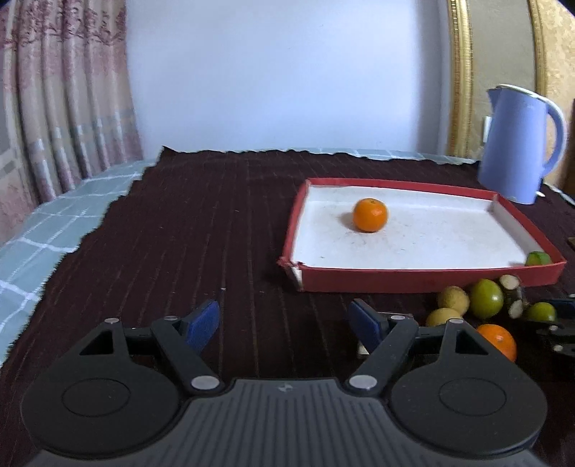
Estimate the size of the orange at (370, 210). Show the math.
Physical size ≈ 3.8 cm
Edge pixels: (370, 198), (370, 232)
Size in pixels = 232 - 198 = 34 px
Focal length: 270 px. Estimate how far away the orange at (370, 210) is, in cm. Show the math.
Distance from the camera = focal length × physical size / size in pixels = 270 × 3.8 / 34 = 30.2 cm
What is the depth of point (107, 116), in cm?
84.0
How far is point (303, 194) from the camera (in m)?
0.321
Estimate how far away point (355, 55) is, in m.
0.692
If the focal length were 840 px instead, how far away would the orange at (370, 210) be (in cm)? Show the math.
Distance from the camera = focal length × physical size / size in pixels = 840 × 3.8 / 34 = 93.9 cm
